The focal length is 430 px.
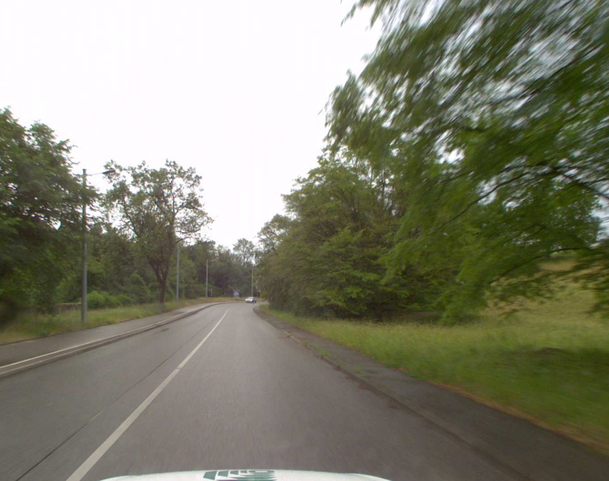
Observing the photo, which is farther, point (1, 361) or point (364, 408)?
point (1, 361)

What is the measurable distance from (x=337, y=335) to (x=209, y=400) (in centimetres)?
1059

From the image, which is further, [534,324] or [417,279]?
[417,279]

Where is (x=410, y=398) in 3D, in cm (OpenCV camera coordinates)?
(157, 239, 669)

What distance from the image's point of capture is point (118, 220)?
4582 centimetres

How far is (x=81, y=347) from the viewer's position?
1315 centimetres

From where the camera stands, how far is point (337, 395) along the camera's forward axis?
7371 millimetres

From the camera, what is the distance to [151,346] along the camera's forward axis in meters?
14.9

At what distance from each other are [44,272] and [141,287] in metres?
35.4

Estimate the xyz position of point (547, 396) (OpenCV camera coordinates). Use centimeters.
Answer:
(321, 212, 624)

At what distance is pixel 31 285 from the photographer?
23.4 m

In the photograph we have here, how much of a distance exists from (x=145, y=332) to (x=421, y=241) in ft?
51.5

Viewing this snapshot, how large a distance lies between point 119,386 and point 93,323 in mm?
16812

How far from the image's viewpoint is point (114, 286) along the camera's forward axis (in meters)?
57.1

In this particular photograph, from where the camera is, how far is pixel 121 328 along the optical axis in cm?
2158

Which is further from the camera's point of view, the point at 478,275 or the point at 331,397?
the point at 478,275

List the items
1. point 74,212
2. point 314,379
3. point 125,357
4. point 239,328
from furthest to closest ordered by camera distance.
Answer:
1. point 239,328
2. point 74,212
3. point 125,357
4. point 314,379

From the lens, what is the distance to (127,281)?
5582 centimetres

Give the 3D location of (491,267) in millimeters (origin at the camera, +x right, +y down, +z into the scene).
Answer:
(4395, 732, 11400)

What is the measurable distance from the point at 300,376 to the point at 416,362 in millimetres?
2618

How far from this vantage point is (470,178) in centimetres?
721

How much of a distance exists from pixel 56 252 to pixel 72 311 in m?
9.69

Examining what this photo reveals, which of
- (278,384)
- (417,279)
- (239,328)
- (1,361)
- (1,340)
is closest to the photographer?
(278,384)
